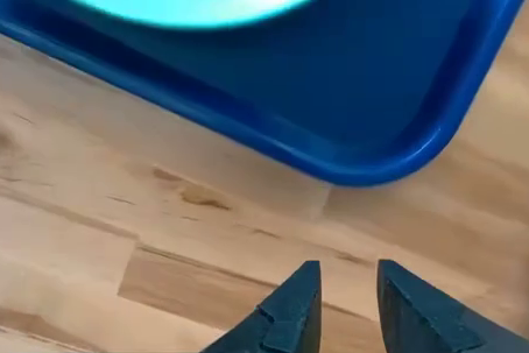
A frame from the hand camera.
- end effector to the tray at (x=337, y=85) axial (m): 0.148
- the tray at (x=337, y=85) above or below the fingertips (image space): above
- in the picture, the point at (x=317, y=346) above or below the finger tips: below
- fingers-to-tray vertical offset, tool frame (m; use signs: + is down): -0.046
